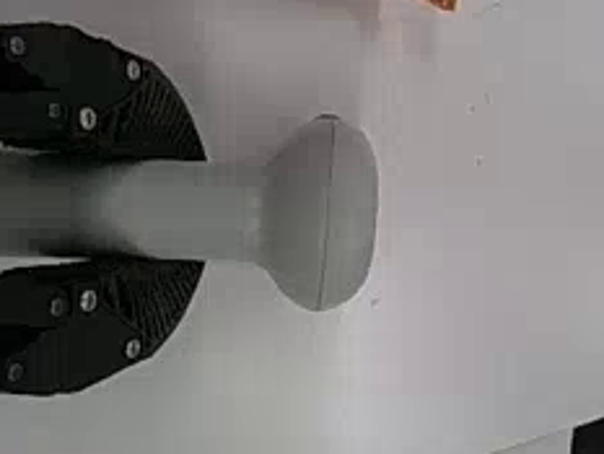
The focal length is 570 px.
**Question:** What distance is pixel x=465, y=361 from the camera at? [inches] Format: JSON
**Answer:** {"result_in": 12.8}

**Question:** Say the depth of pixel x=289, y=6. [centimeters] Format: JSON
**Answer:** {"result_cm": 24.3}

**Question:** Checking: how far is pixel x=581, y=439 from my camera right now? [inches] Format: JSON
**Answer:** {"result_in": 67.9}

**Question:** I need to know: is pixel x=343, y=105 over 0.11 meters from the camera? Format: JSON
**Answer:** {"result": true}

